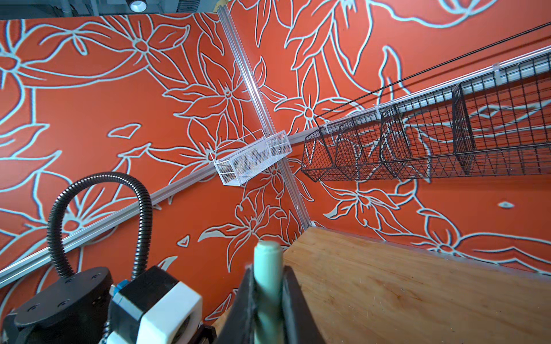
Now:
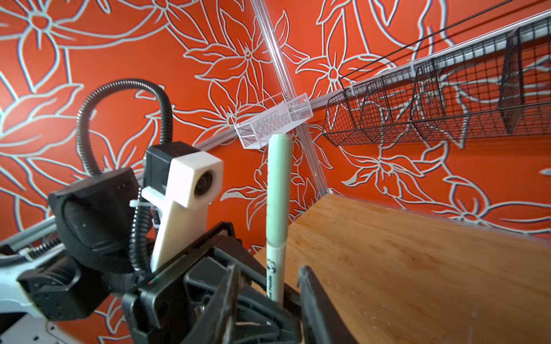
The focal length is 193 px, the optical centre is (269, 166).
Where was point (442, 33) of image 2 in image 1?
[400, 83]
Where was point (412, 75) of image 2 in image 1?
[378, 117]
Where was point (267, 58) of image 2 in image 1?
[246, 97]
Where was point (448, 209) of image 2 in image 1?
[425, 241]
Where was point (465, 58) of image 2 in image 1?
[421, 104]
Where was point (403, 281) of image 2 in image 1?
[390, 323]
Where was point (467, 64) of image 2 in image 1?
[423, 110]
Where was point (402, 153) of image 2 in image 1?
[377, 186]
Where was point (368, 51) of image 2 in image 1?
[338, 94]
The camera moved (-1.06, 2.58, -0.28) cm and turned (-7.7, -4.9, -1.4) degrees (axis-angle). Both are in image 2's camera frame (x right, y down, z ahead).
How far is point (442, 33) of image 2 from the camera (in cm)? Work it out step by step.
In image 1: (400, 83)
Lens distortion: small, but non-square pixels can throw off triangulation
Depth ≈ 39.1 cm
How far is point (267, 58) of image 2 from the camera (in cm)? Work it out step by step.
In image 1: (246, 97)
Lens distortion: small, but non-square pixels can throw off triangulation
Depth ≈ 78.6 cm
